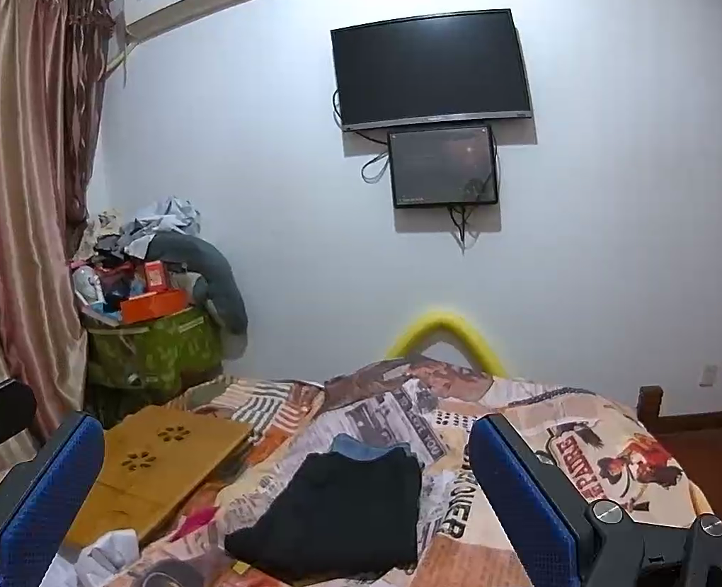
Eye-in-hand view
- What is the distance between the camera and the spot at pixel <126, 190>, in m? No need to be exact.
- Depth: 1.98 meters.
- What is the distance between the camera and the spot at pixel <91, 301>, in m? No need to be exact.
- Depth: 1.65 meters.
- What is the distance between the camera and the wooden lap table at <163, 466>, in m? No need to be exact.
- Depth: 0.79 meters.
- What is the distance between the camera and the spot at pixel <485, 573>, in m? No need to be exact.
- Depth: 0.46 meters.
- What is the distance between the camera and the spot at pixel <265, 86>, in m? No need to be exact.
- Depth: 1.71 meters.
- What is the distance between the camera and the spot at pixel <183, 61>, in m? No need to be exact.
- Depth: 1.78 meters.
